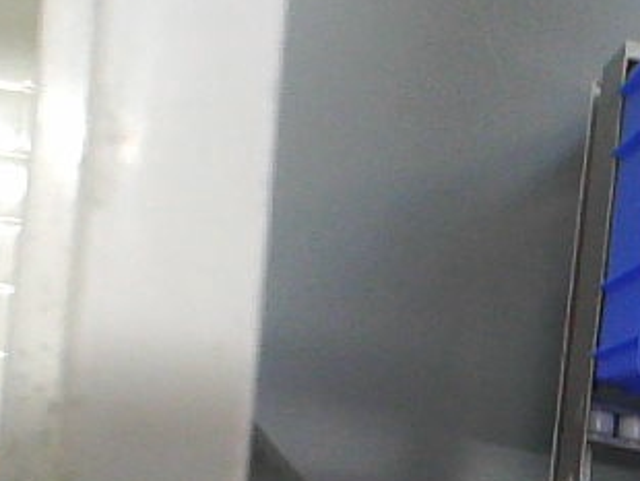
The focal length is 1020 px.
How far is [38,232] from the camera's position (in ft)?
0.278

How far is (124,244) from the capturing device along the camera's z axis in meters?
0.079

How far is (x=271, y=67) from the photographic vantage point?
8.6cm

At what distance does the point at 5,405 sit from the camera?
87 millimetres

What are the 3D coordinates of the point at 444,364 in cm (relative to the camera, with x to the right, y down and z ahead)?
(13.0, 13.0, 107.2)

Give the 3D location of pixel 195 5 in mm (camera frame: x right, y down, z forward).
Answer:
(-10, -19, 83)

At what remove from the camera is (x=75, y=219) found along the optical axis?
0.081 m

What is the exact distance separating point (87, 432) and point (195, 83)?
0.029 meters

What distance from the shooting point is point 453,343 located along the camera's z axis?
1083 millimetres

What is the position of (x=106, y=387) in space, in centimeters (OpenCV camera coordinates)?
(-1.6, 1.1, 7.7)

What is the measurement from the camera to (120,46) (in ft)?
0.268

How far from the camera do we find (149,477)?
0.077 m

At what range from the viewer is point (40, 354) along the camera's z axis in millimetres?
81
